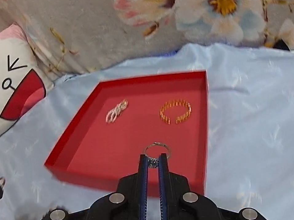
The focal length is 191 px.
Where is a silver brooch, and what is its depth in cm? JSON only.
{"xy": [117, 111], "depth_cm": 39.0}
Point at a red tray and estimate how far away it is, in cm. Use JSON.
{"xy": [122, 148], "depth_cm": 32.0}
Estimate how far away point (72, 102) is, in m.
0.469
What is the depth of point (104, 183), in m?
0.238
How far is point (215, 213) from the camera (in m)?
0.068
